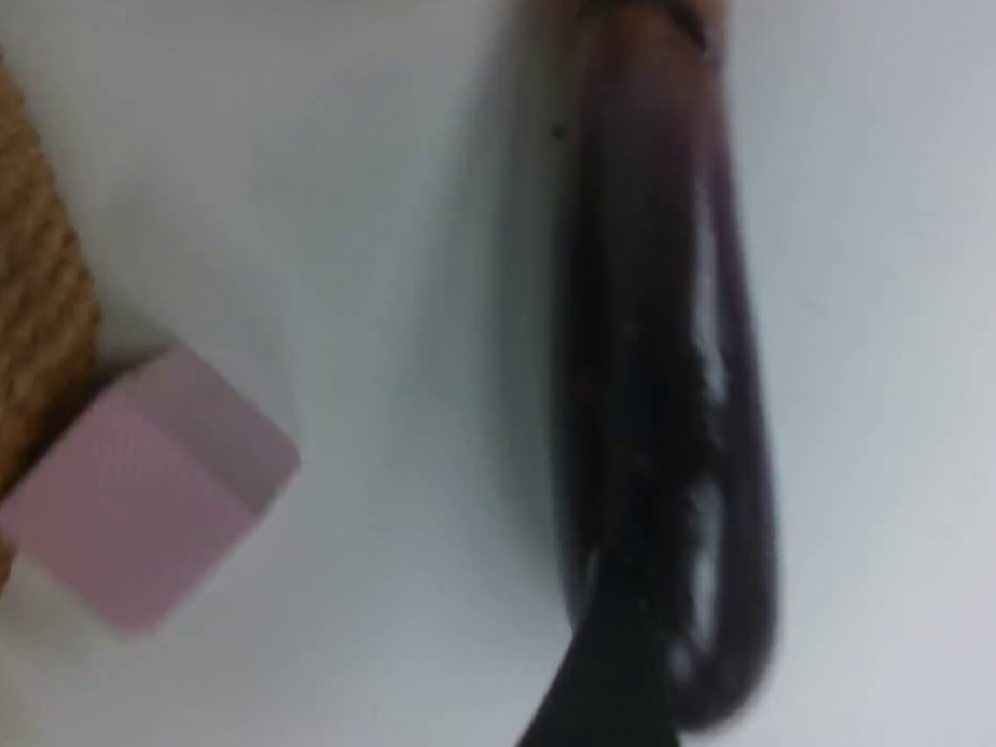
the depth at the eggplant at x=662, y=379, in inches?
6.6 in
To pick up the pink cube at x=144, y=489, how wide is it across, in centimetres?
4.8 cm
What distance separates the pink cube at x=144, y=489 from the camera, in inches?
6.7 in
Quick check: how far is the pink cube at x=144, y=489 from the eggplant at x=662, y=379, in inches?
3.6 in
